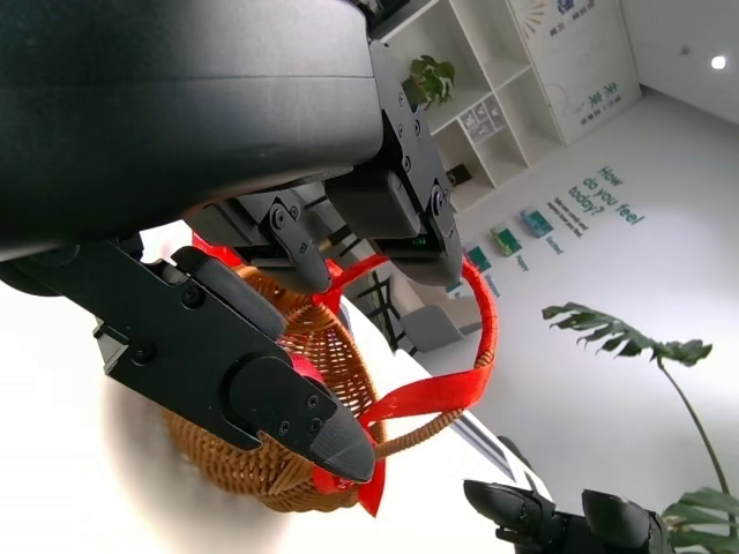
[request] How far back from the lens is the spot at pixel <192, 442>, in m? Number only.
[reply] 0.29
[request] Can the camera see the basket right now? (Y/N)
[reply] Y
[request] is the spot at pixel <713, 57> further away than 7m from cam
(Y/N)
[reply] N
